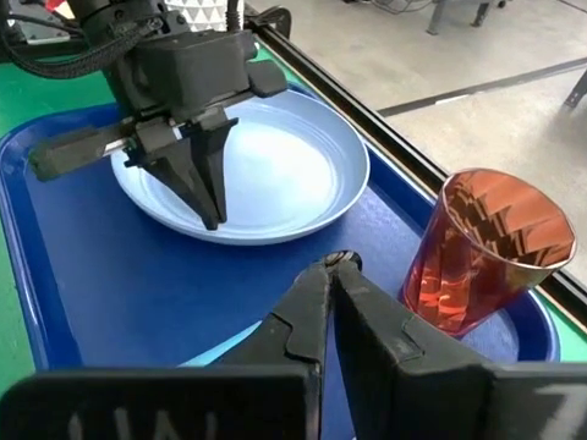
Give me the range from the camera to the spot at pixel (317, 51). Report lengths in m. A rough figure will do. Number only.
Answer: 2.72
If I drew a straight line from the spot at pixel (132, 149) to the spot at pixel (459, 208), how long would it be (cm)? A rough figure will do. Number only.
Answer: 24
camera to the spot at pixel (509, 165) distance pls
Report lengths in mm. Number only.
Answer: 2071
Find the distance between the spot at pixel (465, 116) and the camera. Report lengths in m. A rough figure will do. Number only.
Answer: 2.37
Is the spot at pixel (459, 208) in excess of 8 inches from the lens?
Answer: Yes.
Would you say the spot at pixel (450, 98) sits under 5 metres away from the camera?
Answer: Yes.
